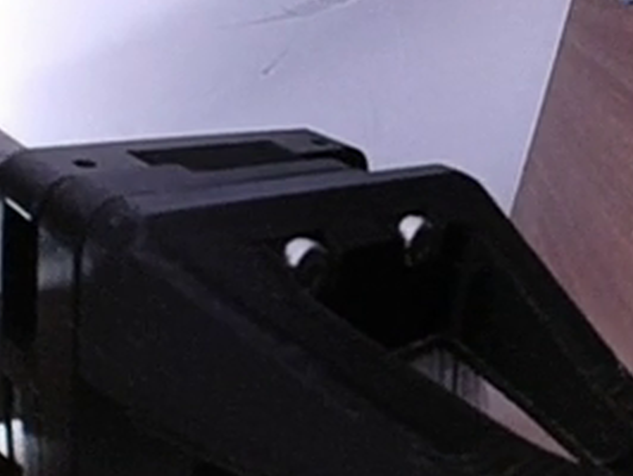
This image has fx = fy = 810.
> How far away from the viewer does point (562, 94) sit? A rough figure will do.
43cm
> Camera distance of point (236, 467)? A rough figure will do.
8cm
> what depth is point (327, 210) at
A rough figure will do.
10cm
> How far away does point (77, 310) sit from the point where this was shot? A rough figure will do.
9cm
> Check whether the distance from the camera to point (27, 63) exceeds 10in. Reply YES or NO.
YES
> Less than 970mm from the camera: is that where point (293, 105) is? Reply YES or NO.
YES
